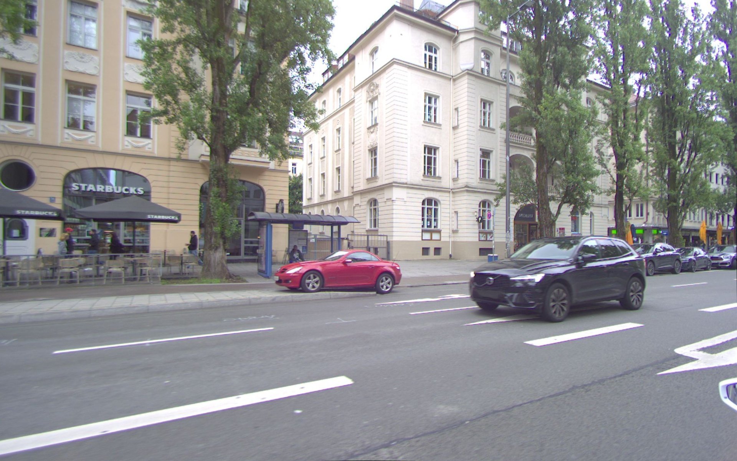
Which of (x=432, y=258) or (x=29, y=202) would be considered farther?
(x=432, y=258)

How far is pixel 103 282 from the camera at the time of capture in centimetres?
1136

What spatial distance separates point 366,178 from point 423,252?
7.32 m

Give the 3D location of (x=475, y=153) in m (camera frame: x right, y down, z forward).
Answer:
(8.20, -6.02, 29.85)

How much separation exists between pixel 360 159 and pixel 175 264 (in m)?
17.7

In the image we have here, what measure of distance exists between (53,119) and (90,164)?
93.4 inches

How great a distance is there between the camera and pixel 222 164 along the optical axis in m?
14.5

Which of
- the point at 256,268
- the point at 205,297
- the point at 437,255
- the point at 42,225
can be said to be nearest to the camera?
the point at 205,297

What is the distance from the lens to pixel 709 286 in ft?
41.5

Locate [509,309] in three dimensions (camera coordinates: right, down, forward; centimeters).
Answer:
(298, 157, 813)

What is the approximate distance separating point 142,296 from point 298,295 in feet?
12.1

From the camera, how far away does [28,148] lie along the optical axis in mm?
17467

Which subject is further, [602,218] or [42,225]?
[602,218]

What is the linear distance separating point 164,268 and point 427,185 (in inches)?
763

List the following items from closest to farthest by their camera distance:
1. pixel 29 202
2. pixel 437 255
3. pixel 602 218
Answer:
pixel 29 202
pixel 437 255
pixel 602 218

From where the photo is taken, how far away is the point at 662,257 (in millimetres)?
20204

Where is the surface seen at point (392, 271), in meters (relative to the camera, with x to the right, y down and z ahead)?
(0.66, 1.16, 12.01)

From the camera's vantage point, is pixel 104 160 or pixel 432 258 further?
pixel 432 258

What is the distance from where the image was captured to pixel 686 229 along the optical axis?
5114 cm

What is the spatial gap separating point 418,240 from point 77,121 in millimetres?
21525

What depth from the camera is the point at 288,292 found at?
1005 cm

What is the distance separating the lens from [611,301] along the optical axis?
9455 millimetres

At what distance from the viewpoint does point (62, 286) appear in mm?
10813
